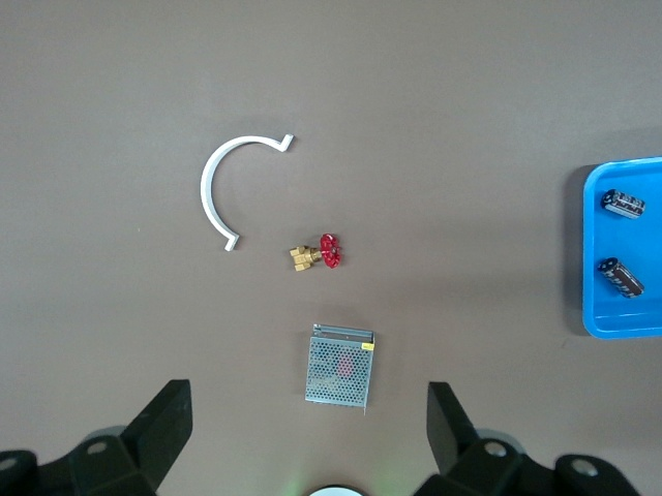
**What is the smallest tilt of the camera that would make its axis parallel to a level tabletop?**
Around 80°.

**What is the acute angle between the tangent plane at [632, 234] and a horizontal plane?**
Around 0°.

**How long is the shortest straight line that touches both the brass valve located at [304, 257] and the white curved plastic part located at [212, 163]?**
Around 7.9 centimetres.

